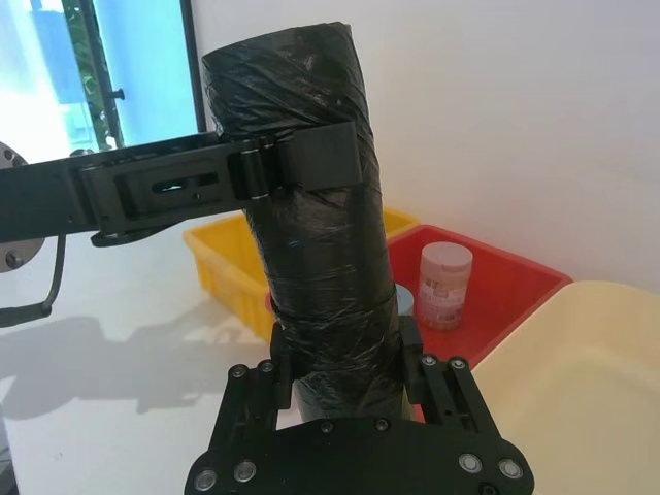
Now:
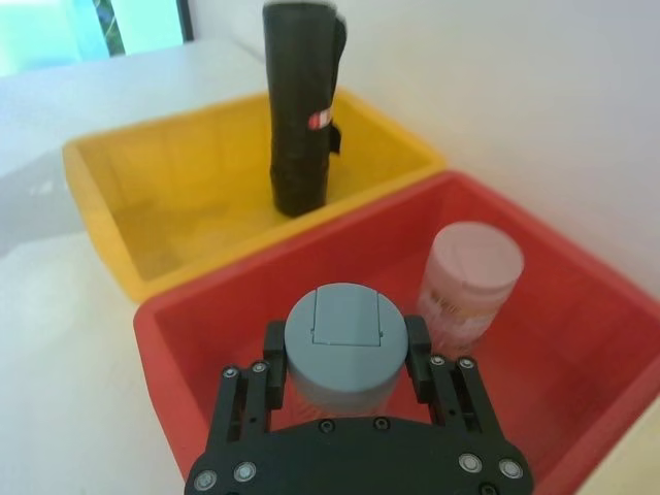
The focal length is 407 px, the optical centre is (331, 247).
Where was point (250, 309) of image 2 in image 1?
hidden
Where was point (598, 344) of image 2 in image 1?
[529, 303]
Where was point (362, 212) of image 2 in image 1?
hidden
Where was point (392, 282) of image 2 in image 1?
hidden
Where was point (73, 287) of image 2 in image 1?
[190, 321]
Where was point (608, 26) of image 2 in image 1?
[489, 138]
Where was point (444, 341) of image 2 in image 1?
[439, 314]
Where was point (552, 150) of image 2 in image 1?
[480, 206]
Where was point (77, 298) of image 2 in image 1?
[196, 327]
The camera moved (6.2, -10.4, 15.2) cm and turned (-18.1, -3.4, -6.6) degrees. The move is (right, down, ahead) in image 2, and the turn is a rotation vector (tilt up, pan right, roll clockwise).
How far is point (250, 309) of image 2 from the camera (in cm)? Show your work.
Same point in image 1: hidden, so can't triangulate
Estimated depth ≈ 24.1 cm
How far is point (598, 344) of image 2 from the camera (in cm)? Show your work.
Same point in image 1: (529, 303)
Lens distortion: small
Corrected for the turn = (529, 303) rotated by (18.1, 3.4, 6.6) degrees = (559, 198)
Disparity in y = 198 - 344 = -146 px
Pixels from centre = 198 - 247 = -49 px
Depth = (focal length × move down - pixels from centre × move ahead) / disparity = (407 × (-10.4) - (-49) × 15.2) / (-146) = (-4232.8 - (-744.8)) / (-146) = -3488 / (-146) = 23.9 cm
